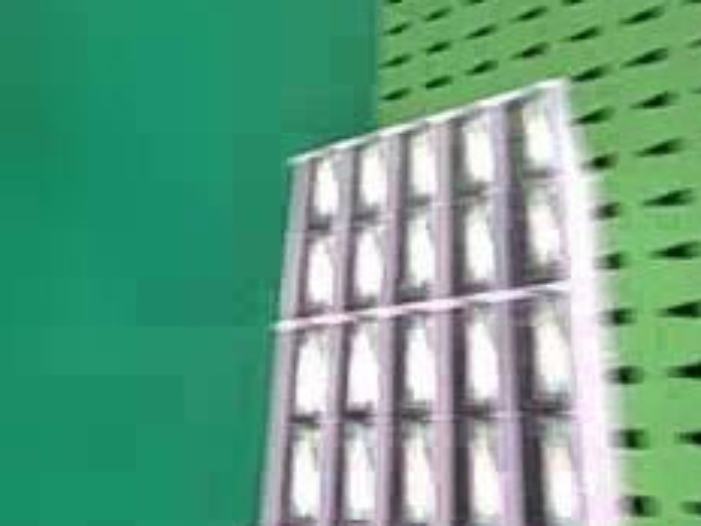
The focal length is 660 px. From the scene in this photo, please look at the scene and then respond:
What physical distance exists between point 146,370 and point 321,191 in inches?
9.39

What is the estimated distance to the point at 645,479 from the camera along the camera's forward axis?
1.665 feet

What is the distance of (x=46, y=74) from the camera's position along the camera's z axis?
0.369m

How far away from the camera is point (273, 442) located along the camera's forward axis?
0.482m

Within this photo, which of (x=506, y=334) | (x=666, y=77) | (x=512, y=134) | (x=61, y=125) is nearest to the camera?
(x=61, y=125)

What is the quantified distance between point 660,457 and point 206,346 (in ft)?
1.125

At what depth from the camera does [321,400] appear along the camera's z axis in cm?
47.9

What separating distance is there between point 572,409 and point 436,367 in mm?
88

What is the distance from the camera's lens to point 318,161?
0.586 m

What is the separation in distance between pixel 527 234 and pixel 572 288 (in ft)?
0.158

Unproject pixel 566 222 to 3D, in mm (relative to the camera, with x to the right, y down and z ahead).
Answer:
(141, -26, 465)

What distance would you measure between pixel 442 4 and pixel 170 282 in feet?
1.782

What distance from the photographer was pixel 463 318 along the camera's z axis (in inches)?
18.07

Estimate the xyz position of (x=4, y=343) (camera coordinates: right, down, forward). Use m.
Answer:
(-0.176, 0.040, 0.308)

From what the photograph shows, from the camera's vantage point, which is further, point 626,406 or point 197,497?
point 626,406

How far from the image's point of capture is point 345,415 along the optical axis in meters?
0.464

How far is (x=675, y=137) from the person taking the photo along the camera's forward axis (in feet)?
2.009

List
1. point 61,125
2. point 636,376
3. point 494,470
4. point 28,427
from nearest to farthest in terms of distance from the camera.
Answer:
point 28,427 → point 61,125 → point 494,470 → point 636,376

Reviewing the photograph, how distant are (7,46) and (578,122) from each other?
0.513 metres

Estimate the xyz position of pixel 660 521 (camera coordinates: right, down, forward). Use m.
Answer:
(0.219, 0.186, 0.492)

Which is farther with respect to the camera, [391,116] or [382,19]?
[382,19]

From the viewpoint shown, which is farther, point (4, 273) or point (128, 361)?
point (128, 361)

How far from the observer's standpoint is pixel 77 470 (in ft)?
1.085
